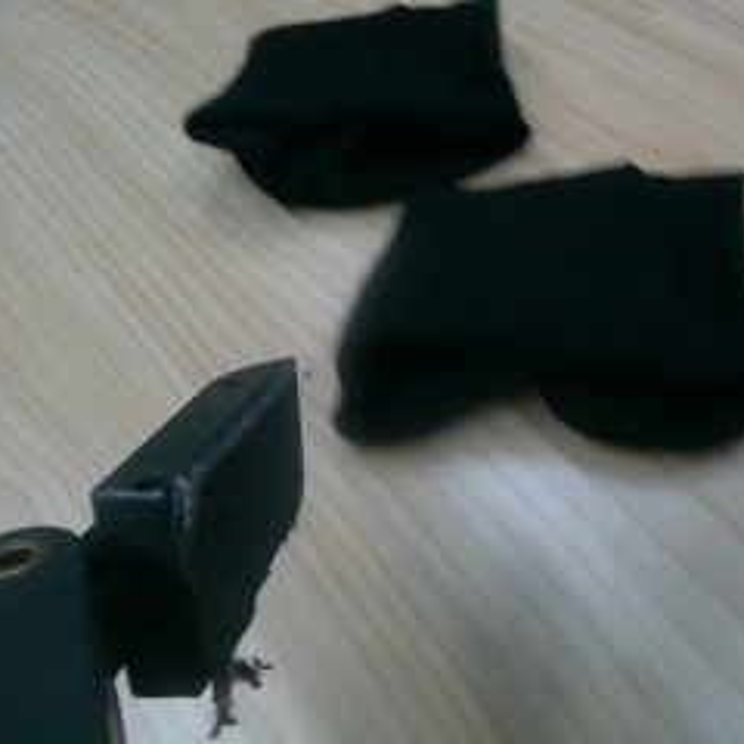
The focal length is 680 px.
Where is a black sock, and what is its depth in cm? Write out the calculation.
Pixel: (364, 113)
Endpoints: (194, 138), (509, 82)
Size in pixels = √((509 − 194)² + (138 − 82)²) = 320 px
Actual size ≈ 9.5 cm
Distance from the camera = focal length × actual size ÷ size in pixels = 680 × 9.5 ÷ 320 = 20.2 cm
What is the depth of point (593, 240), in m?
0.17
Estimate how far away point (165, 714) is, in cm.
12.0
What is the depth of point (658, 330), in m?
0.16
